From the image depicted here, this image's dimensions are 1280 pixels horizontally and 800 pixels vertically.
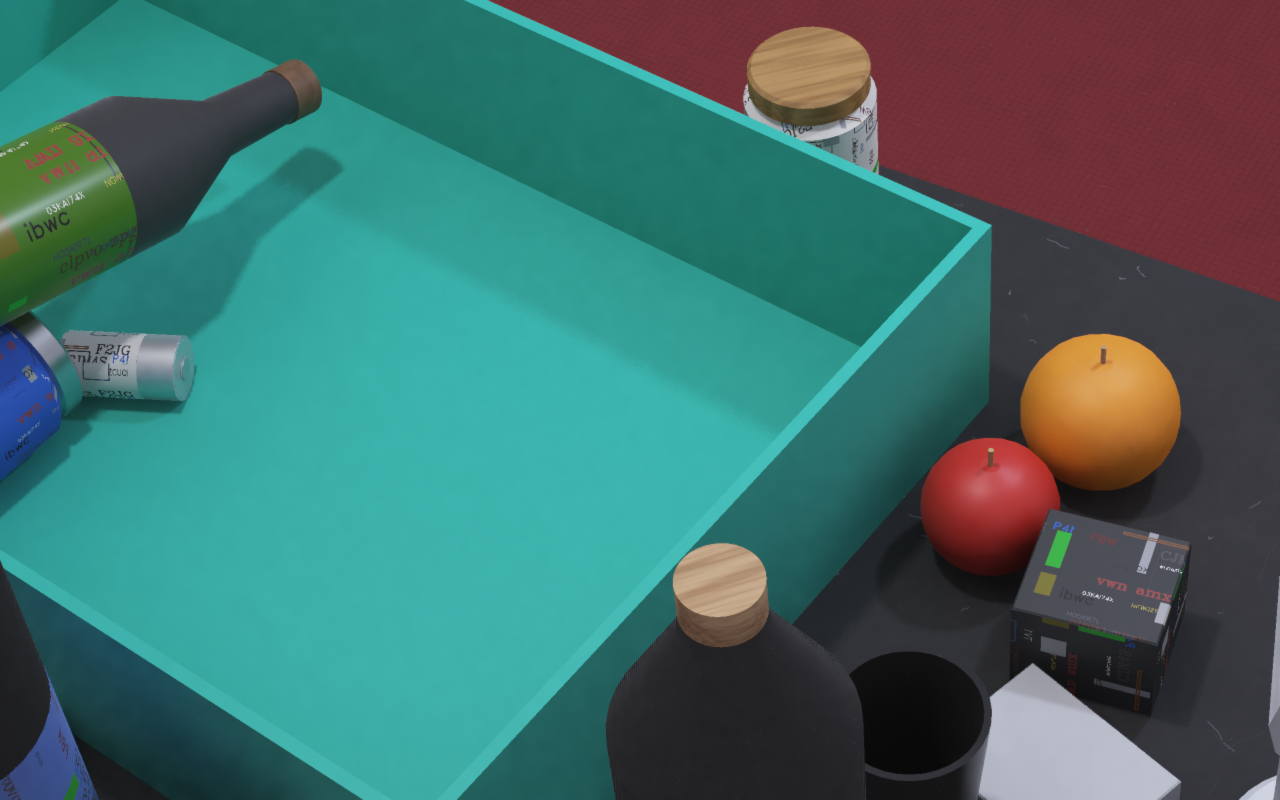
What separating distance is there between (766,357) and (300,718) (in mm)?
301

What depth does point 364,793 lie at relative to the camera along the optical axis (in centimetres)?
105.1

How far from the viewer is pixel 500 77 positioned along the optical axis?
1399mm

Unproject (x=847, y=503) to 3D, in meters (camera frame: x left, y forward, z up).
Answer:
(-0.095, 1.233, -0.047)

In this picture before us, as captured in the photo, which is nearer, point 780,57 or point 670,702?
point 670,702

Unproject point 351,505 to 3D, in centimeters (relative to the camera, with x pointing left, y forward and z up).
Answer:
(14.0, 130.7, -5.1)

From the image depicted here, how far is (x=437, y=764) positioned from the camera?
120.0cm

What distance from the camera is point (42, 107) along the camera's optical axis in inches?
60.12

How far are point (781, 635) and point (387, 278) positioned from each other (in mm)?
573

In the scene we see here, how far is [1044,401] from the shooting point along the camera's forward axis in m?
1.244

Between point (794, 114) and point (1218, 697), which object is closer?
point (1218, 697)

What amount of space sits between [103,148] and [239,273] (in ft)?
0.476

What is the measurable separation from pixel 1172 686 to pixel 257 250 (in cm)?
53.9

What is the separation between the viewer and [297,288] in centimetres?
141.1

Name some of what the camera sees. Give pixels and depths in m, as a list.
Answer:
- battery (132, 364): 1.343 m

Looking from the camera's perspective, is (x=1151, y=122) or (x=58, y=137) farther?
(x=1151, y=122)

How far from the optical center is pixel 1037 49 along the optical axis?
2.926m

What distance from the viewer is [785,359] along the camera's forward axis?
4.422ft
